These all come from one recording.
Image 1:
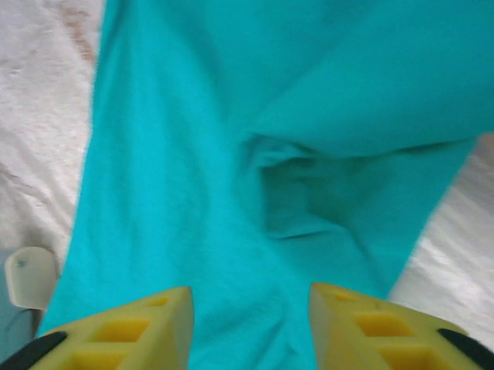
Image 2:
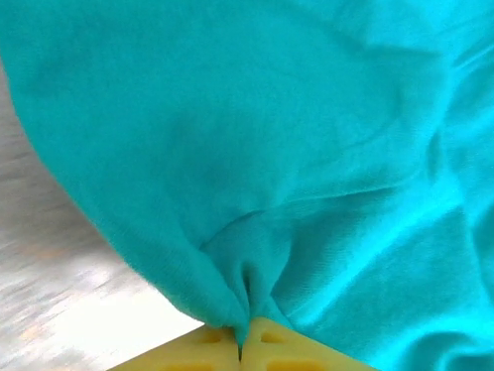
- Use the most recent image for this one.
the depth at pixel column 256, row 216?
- roughly 113 mm
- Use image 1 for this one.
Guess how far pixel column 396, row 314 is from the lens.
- roughly 70 mm
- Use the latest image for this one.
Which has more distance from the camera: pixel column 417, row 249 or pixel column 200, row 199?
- pixel column 417, row 249
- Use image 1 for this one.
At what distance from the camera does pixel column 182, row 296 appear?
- roughly 83 mm
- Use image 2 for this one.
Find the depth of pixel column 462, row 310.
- roughly 148 mm
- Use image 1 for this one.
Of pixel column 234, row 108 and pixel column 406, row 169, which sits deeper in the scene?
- pixel column 234, row 108
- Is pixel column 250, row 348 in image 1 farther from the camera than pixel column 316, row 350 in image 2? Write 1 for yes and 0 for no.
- 1
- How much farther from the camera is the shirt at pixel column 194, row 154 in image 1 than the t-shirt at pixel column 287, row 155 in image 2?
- 65 mm
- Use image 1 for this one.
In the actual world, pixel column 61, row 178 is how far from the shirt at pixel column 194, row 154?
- roughly 119 mm
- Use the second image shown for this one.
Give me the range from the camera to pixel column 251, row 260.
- roughly 110 mm
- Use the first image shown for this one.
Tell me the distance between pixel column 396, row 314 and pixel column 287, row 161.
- roughly 95 mm
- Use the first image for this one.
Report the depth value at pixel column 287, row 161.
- roughly 154 mm
